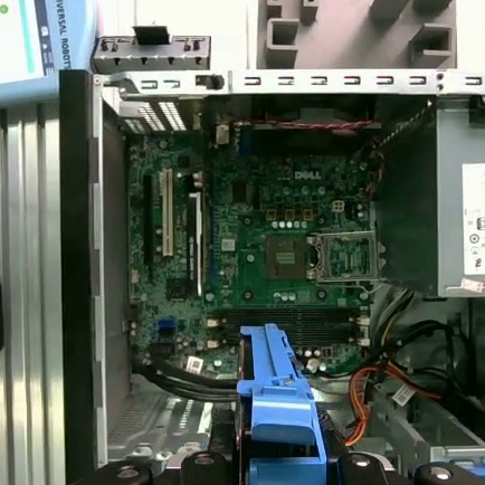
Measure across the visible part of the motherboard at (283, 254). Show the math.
Physical size: about 24.6 cm
Opposite edges: (130, 254), (378, 254)
Size in the image = 378 - 130 = 248 px
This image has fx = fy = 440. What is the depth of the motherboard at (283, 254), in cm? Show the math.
Depth = focal length * physical size / size in the image = 440 * 24.6 / 248 = 43.6 cm
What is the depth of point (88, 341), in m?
0.292
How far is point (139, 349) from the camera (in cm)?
44.6
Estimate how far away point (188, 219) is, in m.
0.380
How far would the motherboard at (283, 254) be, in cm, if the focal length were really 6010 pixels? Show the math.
Depth = focal length * physical size / size in the image = 6010 * 24.6 / 248 = 596.2 cm
